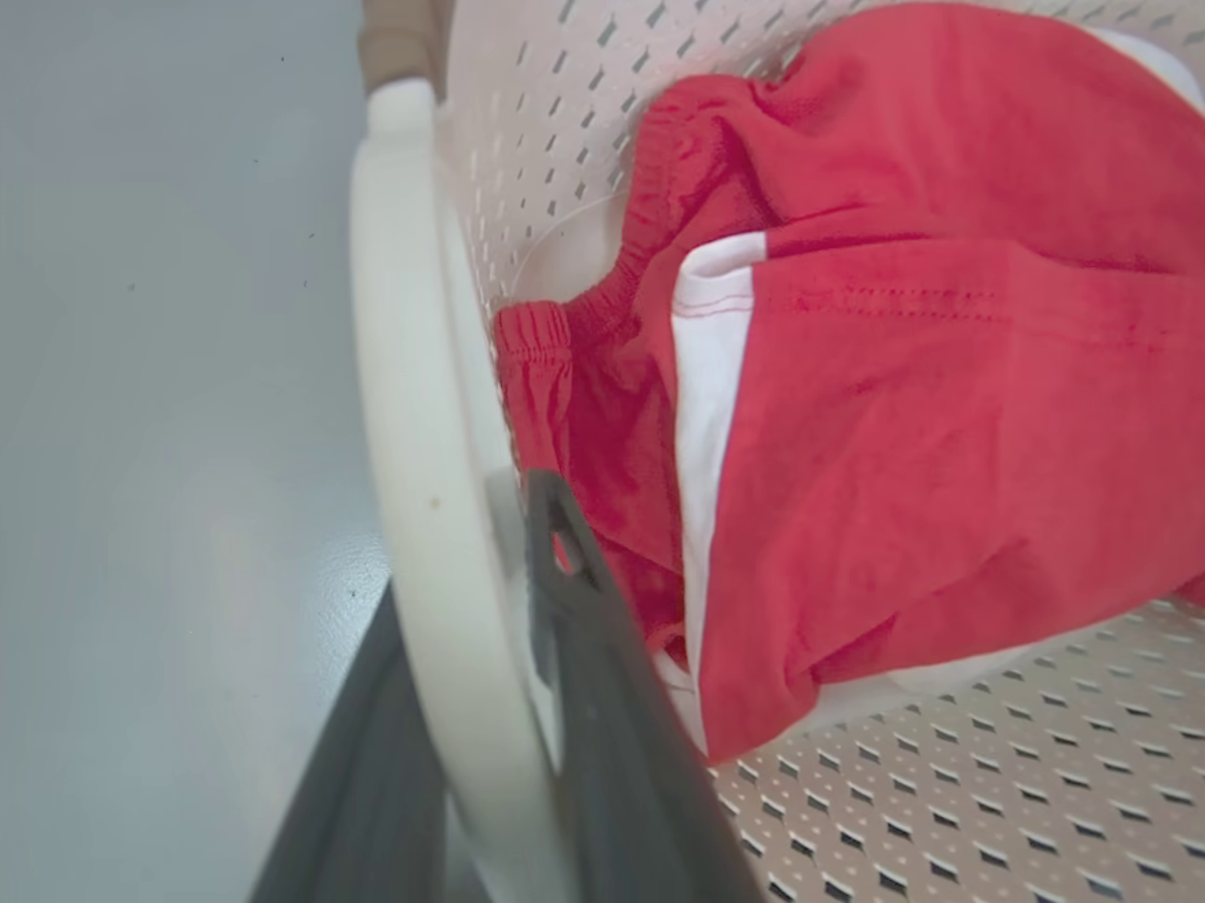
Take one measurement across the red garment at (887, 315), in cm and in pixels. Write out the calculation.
Physical size ≈ 14.9 cm
Edge pixels: (812, 39), (980, 652)
Apparent size = √((980 - 812)² + (652 - 39)²) = 636 px
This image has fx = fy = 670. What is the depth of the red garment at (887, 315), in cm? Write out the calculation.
Distance from the camera = focal length · physical size / apparent size = 670 · 14.9 / 636 = 15.7 cm
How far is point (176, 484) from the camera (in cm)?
37.6
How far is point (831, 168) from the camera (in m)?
0.15
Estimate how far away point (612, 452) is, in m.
0.18
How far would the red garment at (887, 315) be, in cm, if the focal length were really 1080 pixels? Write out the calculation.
Distance from the camera = focal length · physical size / apparent size = 1080 · 14.9 / 636 = 25.3 cm
